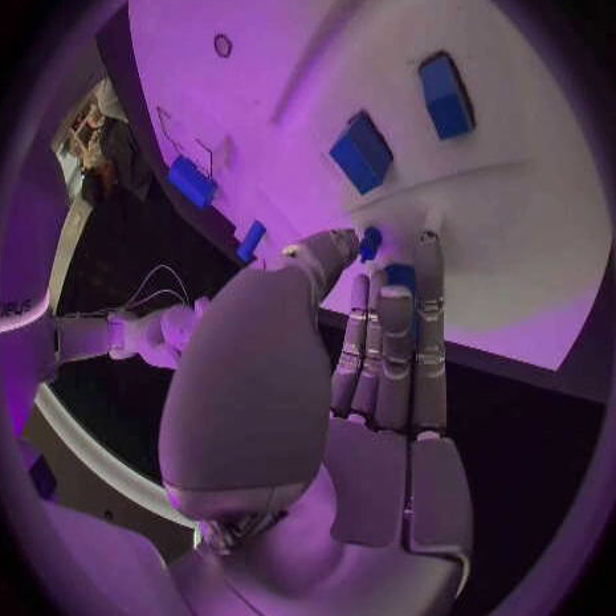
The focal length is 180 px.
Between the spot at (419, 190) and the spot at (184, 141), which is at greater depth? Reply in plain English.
The spot at (184, 141) lies farther out.
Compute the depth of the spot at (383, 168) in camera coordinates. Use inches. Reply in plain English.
The depth is 2.4 inches.
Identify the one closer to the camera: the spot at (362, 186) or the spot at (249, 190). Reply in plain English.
The spot at (362, 186) is in front.
